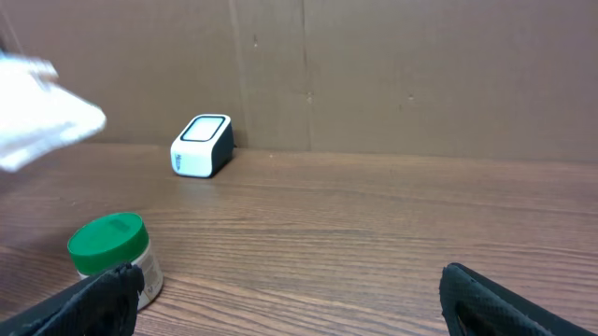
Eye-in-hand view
Would shoving the green-lidded jar seen at x=108, y=243 leftward bring it closer to the middle of the picture?
[A] no [B] yes
Answer: A
To centre the green-lidded jar seen at x=108, y=243 in a zoomed-in view, which direction should the view window pan, right or left?
[A] right [B] left
Answer: B
